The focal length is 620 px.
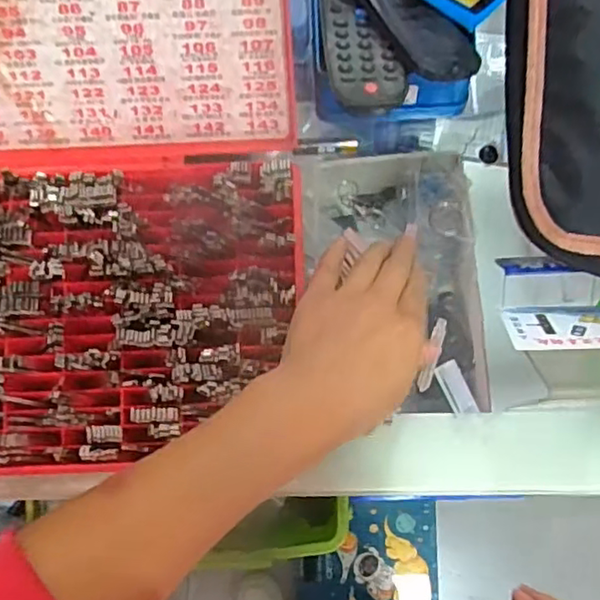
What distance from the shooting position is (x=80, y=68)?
40.7cm

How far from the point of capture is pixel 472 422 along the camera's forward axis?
0.383m

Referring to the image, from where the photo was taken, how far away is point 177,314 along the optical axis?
0.363 m

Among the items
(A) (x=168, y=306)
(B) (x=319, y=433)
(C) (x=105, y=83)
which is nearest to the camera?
(B) (x=319, y=433)

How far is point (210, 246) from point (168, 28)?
125 mm

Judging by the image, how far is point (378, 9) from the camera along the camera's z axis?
39.8 centimetres

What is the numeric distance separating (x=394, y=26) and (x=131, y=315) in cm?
22.2

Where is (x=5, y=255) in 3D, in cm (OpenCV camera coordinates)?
(-17.5, -2.1, 38.7)

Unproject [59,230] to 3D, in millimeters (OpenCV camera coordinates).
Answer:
(-142, -36, 388)

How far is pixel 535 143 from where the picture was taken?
386 mm

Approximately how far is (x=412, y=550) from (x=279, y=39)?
1.005 meters

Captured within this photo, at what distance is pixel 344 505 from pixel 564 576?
64.1 centimetres

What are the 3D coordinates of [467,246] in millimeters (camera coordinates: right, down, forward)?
(178, -48, 668)

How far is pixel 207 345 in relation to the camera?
0.369 m

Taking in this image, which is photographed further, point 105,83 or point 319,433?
point 105,83

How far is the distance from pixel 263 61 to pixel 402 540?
986 millimetres

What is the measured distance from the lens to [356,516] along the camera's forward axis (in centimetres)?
115.4

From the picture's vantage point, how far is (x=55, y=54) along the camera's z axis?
404 mm

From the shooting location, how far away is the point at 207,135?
0.418m

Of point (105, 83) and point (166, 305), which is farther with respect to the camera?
point (105, 83)

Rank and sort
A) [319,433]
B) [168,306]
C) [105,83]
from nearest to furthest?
[319,433] < [168,306] < [105,83]

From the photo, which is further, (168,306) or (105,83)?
(105,83)

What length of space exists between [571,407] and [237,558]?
0.619 metres
